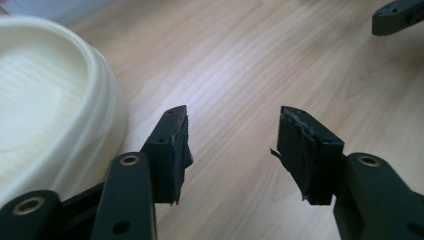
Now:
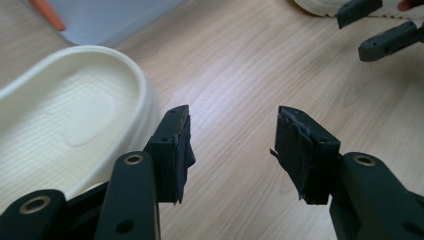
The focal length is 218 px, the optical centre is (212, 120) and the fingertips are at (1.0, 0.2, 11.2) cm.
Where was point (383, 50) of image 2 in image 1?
[403, 20]
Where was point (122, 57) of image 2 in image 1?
[68, 34]
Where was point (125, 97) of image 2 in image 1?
[74, 86]
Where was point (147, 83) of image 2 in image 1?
[97, 68]
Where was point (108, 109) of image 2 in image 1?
[54, 102]
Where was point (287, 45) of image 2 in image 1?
[283, 26]
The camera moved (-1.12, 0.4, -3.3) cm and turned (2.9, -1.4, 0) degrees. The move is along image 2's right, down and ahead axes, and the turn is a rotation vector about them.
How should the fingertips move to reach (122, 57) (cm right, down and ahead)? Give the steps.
Same point in image 1: (68, 34)
Lens distortion: small
Corrected for the turn = (68, 34) rotated by (-2.9, 1.4, 0) degrees = (78, 48)
Disparity in x = 78 - 122 = -44 px
Pixels from centre = 78 - 212 = -134 px
Depth = (focal length * move right - pixels from centre * move ahead) / disparity = (218 * (-1.12) - (-134) * (-3.3)) / (-44) = (-244.16 - 442.2) / (-44) = -686.36 / (-44) = 15.6 cm
Right of the camera = (x - centre x) * depth / focal length = (122 - 212) * 15.6 / 218 = -6.4 cm
Down from the camera = (y - centre y) * depth / focal length = (57 - 120) * 15.6 / 218 = -4.5 cm
From the fingertips = (right, down, depth) - fingertips = (-6.4, -4.5, 15.6) - (1.0, 0.2, 11.2) = (-7.4, -4.7, 4.4) cm
Would the fingertips close on that exact spot? no
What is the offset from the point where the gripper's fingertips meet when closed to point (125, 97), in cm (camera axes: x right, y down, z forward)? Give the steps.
Same point in image 1: (74, 86)
Lens distortion: small
Corrected for the turn = (74, 86) rotated by (-2.9, 1.4, 0) degrees = (82, 98)
Disparity in x = 82 - 125 = -43 px
Pixels from centre = 82 - 212 = -130 px
Depth = (focal length * move right - pixels from centre * move ahead) / disparity = (218 * (-1.12) - (-130) * (-3.3)) / (-43) = (-244.16 - 429) / (-43) = -673.16 / (-43) = 15.7 cm
Right of the camera = (x - centre x) * depth / focal length = (125 - 212) * 15.7 / 218 = -6.3 cm
Down from the camera = (y - centre y) * depth / focal length = (97 - 120) * 15.7 / 218 = -1.7 cm
From the fingertips = (right, down, depth) - fingertips = (-6.3, -1.7, 15.7) - (1.0, 0.2, 11.2) = (-7.3, -1.9, 4.5) cm
Would the fingertips close on that exact spot? no
